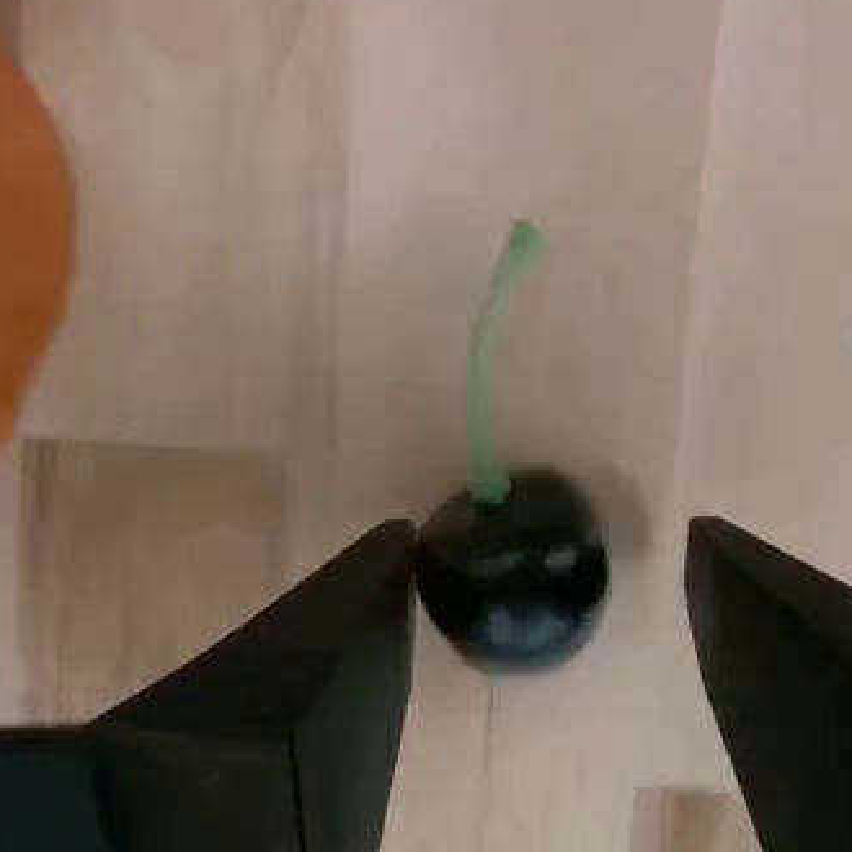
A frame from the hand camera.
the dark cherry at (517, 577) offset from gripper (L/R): left: 0.7cm
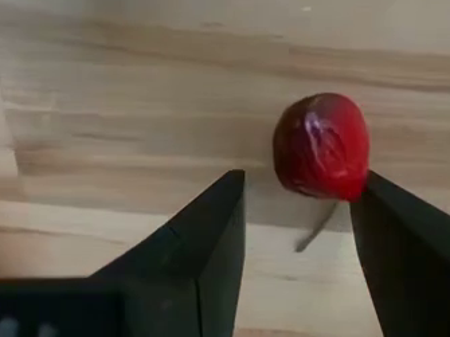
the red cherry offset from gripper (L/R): right: 0.2cm
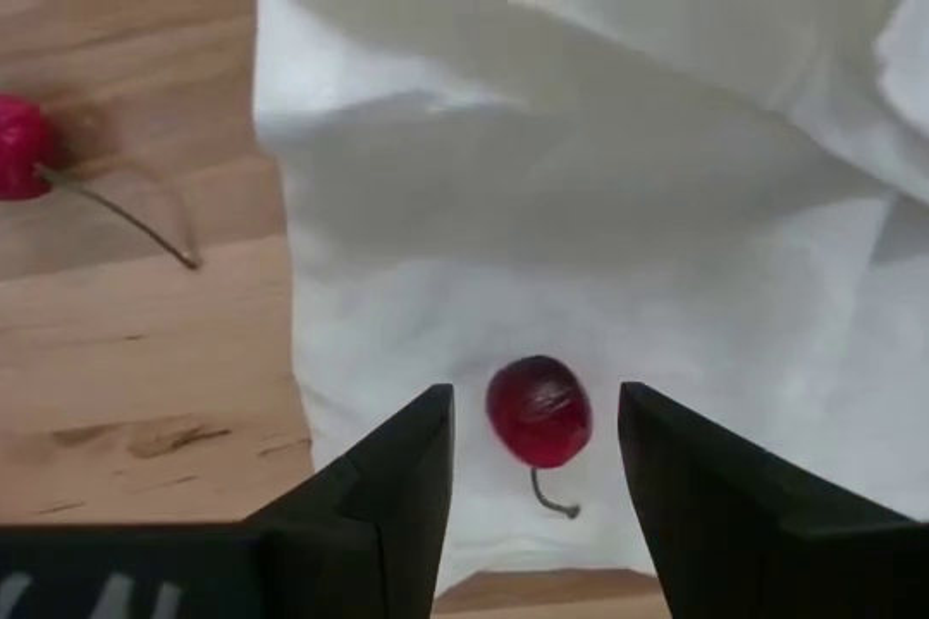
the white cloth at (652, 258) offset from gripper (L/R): right: 2.3cm
